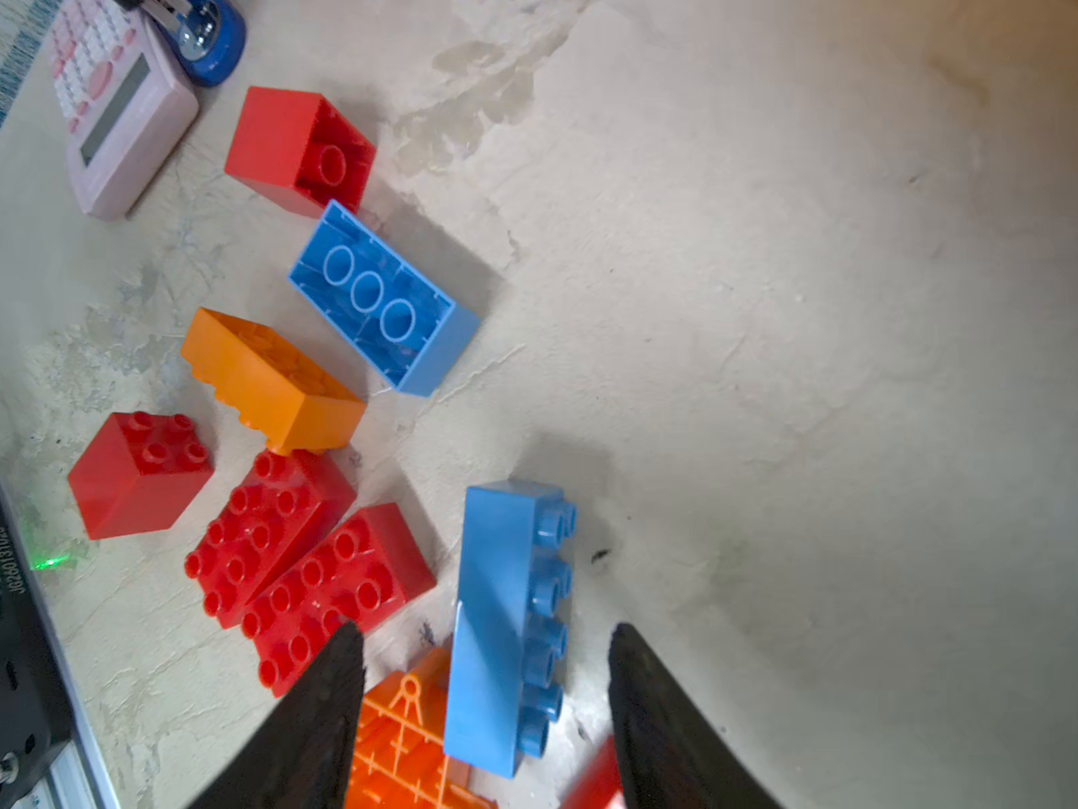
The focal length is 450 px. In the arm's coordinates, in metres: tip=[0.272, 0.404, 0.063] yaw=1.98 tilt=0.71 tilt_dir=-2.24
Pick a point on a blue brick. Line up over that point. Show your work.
Blue brick: at (504, 631)
Where the gripper would land: (525, 624)
Gap right in the picture ~ -0.005 m
Gap up in the picture ~ -0.002 m
Picture right, in the arm's axes = (cos(yaw), sin(yaw)) = (cos(1.98), sin(1.98)) = (-0.398, 0.917)
Picture up, in the arm's axes = (-sin(yaw), cos(yaw)) = (-0.917, -0.398)
Move = gap right * picture right + gap up * picture up = -0.005 * (-0.398, 0.917) + (-0.002) * (-0.917, -0.398) = (0.004, -0.004) m
Target = tip + move = (0.272, 0.404) + (0.004, -0.004) = (0.276, 0.400) m
Length of the move = sqrt(0.004**2 + (-0.004)**2) = 0.006 m
Lined up already (within 0.02 m)? 0.006 < 0.02, so yes
